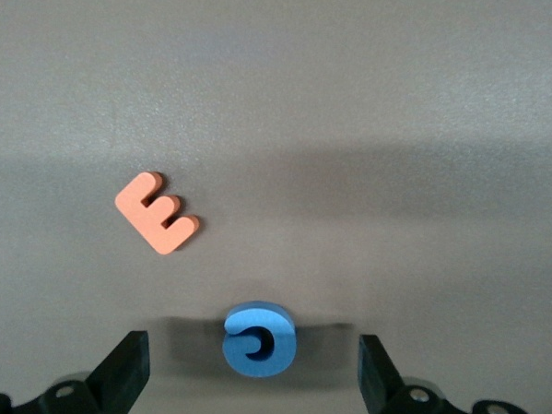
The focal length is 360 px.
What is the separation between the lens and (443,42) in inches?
5.32

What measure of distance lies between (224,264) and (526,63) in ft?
0.47

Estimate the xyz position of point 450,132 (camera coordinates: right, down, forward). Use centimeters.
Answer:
(6.8, -2.9, 14.0)

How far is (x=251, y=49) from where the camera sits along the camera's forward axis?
14.0 centimetres

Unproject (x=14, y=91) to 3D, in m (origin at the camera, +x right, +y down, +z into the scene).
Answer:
(-0.108, -0.048, 0.148)

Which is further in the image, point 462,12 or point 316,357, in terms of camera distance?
point 316,357

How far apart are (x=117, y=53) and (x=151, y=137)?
1.39 inches

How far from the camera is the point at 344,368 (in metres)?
0.16

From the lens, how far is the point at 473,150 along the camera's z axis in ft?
0.46

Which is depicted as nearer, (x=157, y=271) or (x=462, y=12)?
(x=462, y=12)

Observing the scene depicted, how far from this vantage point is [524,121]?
137 mm

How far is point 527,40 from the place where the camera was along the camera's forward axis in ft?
0.44

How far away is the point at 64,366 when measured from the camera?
0.17 meters

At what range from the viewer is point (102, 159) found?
0.15m

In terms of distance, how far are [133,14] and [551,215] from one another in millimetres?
184

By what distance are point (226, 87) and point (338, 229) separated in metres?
0.07

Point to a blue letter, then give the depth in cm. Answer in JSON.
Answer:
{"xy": [260, 338], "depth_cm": 15.2}
